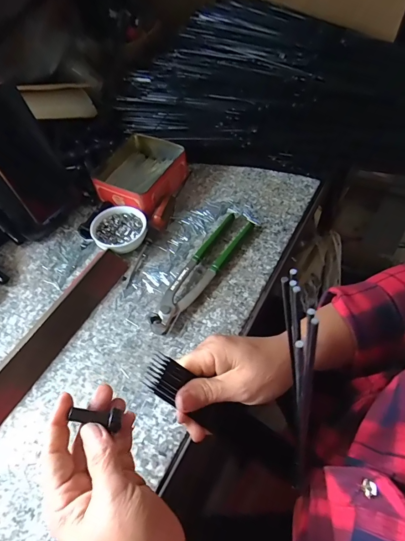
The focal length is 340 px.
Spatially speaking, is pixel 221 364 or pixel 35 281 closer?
pixel 221 364

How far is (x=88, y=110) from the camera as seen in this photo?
0.643 metres

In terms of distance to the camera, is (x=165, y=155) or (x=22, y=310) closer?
(x=22, y=310)

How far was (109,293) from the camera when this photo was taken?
1.405ft

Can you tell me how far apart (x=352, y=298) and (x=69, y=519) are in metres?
0.298

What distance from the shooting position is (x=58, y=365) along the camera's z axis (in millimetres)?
375

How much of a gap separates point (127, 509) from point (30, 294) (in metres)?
0.310

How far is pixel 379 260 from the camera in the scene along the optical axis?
1340 millimetres

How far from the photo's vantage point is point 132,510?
0.203 m

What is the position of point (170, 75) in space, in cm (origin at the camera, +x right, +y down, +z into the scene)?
(-5.6, -34.1, 60.0)

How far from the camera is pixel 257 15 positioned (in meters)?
0.626

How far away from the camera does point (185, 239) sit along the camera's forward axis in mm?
476

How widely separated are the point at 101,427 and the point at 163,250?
25.7 centimetres

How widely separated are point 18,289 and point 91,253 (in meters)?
0.102

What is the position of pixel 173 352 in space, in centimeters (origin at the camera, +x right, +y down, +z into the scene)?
(-3.2, 9.1, 37.8)

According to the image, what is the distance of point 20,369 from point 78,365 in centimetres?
5.8

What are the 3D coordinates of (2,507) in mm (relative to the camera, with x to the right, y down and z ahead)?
(-176, 208, 299)

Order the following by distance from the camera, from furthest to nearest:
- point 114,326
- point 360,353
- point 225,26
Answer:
point 225,26 → point 114,326 → point 360,353

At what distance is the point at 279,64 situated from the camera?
559 millimetres

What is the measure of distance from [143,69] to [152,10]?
0.226 meters

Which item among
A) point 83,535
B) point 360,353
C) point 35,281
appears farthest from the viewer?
point 35,281

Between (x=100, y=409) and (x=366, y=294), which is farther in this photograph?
(x=366, y=294)

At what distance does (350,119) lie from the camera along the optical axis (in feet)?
1.645
